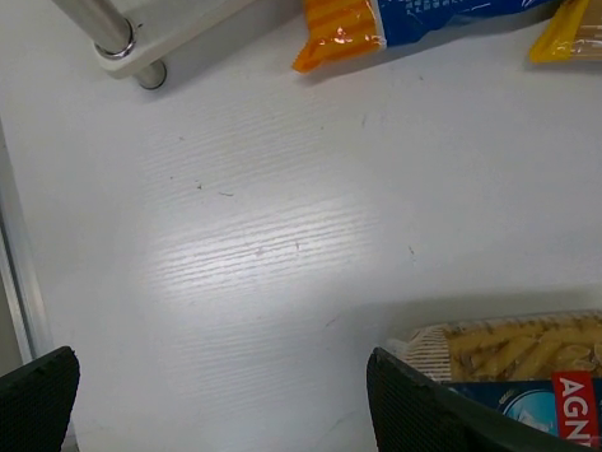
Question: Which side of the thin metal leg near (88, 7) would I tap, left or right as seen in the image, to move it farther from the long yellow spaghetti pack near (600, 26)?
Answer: Right.

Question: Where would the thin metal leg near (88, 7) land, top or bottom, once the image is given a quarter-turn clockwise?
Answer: Top.

